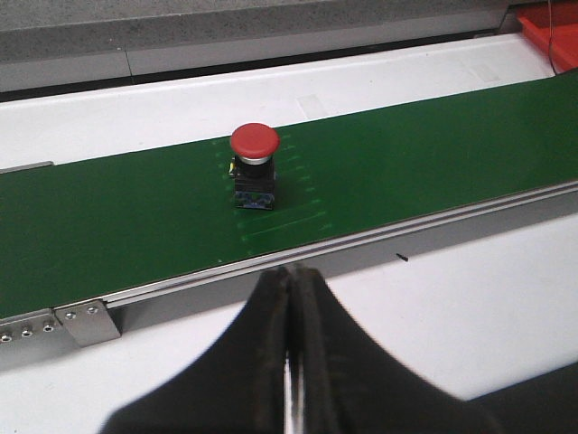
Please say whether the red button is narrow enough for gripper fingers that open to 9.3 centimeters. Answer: yes
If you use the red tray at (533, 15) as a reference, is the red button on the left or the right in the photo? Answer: left
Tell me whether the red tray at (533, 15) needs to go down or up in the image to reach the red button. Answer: down
